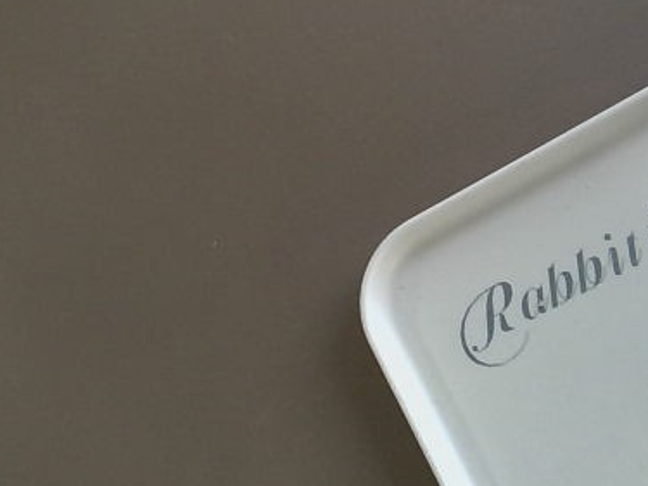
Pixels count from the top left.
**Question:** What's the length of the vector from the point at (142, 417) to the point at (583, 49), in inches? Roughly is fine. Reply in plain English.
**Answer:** The distance is about 9 inches.

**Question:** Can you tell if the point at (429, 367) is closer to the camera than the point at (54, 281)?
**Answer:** Yes

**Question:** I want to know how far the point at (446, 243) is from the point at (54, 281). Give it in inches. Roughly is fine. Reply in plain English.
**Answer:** Straight line: 7 inches.

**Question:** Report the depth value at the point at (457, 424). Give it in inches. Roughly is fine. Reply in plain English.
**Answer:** It's roughly 12 inches from the lens.

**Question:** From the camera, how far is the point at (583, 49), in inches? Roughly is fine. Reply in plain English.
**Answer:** Roughly 12 inches.

